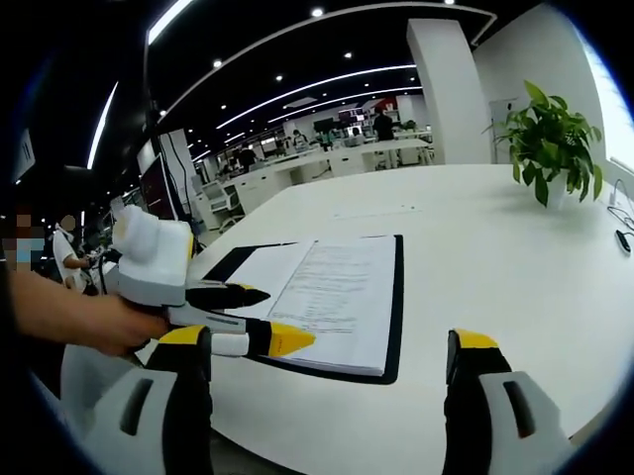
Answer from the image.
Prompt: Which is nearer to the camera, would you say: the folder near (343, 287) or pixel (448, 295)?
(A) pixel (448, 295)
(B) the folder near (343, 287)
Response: A

